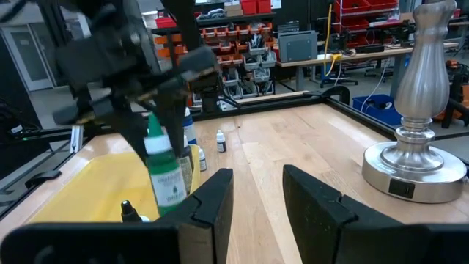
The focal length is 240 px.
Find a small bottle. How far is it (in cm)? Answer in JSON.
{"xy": [163, 166], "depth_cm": 24.3}
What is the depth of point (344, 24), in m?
3.575
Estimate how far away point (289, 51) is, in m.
2.274
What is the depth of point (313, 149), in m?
0.491
